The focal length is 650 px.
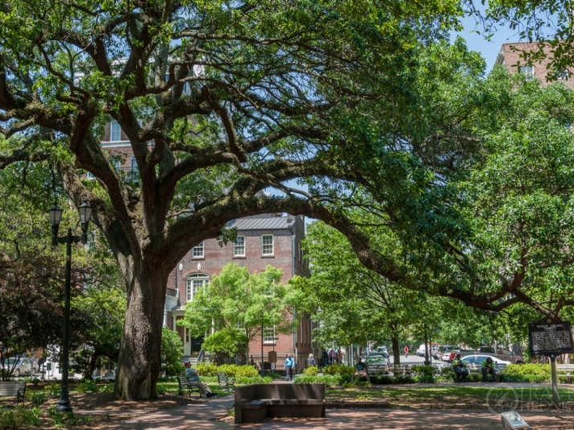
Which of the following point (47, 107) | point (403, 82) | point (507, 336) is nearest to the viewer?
point (403, 82)

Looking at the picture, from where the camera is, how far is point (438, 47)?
17423 millimetres

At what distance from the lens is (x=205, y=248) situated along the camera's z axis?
4996cm

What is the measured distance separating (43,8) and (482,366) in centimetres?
2734

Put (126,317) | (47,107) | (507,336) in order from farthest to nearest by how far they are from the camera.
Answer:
(507,336) > (126,317) > (47,107)

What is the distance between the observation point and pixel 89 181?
21.3m

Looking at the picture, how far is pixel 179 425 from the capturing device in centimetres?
1356

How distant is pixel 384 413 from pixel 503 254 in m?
4.88

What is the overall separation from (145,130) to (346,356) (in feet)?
166

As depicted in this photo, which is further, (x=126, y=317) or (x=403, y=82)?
(x=126, y=317)

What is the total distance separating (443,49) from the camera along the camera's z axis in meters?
18.0

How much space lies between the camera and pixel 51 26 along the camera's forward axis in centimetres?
1243

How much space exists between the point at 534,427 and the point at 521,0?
26.1ft

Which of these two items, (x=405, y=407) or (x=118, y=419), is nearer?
(x=118, y=419)

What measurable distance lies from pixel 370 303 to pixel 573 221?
50.7 ft

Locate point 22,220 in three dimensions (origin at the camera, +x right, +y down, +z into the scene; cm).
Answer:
(-1196, 24, 2958)

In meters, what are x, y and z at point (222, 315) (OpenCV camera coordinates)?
(-3.90, 6.03, 39.30)

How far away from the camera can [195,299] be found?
133ft

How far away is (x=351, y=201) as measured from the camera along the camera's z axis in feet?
48.3

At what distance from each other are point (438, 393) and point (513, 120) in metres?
9.76

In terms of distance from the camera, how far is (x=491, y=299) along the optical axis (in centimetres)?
1481

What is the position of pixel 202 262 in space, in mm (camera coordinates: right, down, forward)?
(-6434, 3663, 49962)

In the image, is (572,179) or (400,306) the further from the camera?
(400,306)
